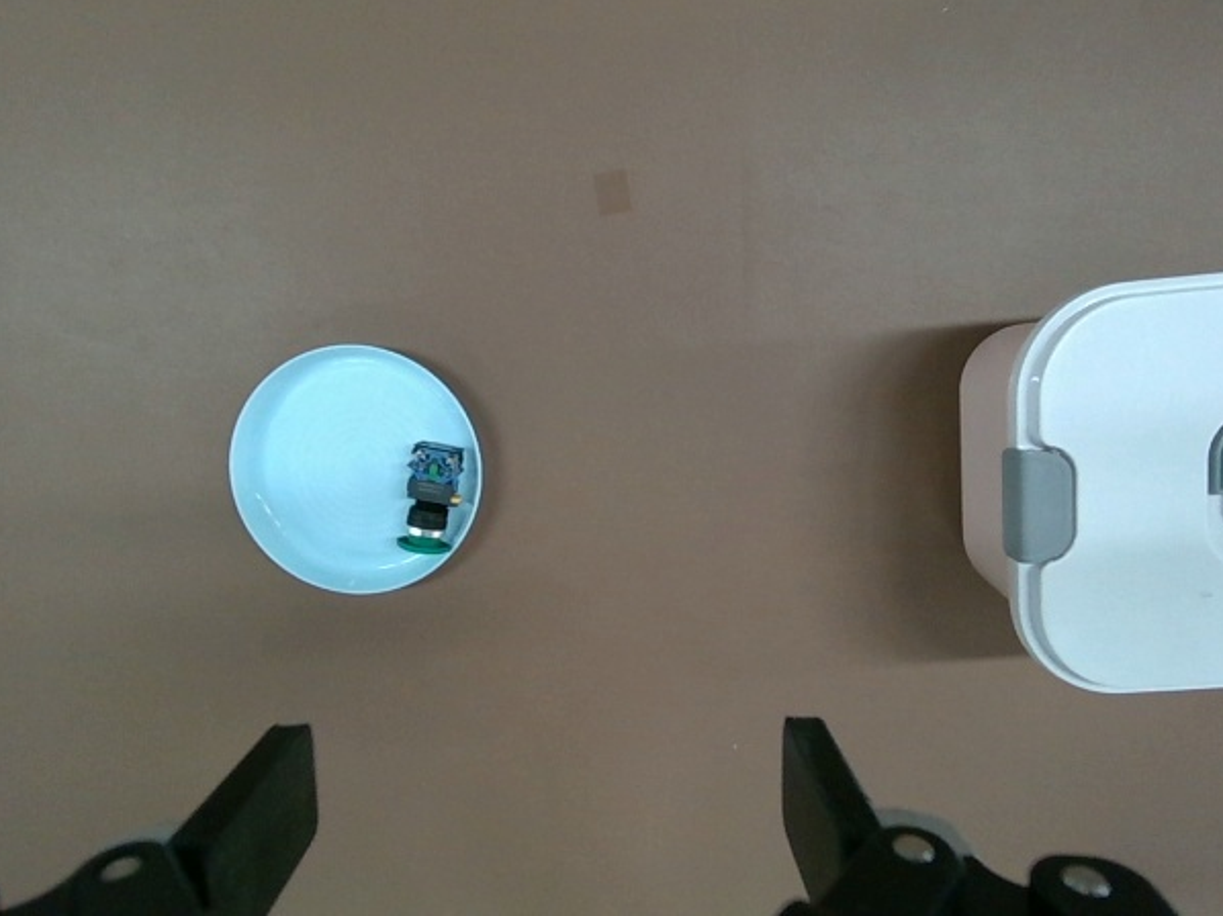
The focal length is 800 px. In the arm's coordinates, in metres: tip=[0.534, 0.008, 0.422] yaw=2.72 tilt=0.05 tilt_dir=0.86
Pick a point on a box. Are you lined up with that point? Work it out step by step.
Box: at (1152, 487)
Spot straight below the gripper: (599, 437)
Gap right in the image ≈ 0.312 m
Gap up in the image ≈ -0.011 m
Image right, in the arm's axes = (cos(yaw), sin(yaw)) = (cos(2.72), sin(2.72)) = (-0.912, 0.409)
Image up, in the arm's axes = (-sin(yaw), cos(yaw)) = (-0.409, -0.912)
Move = gap right × image right + gap up × image up = 0.312 × (-0.912, 0.409) + (-0.011) × (-0.409, -0.912) = (-0.280, 0.138) m
Goal = tip + move = (0.534, 0.008) + (-0.280, 0.138) = (0.254, 0.146) m
Length of the move = √((-0.280)² + 0.138²) = 0.312 m
Lined up (within 0.02 m)? 0.312 ≥ 0.02, so no
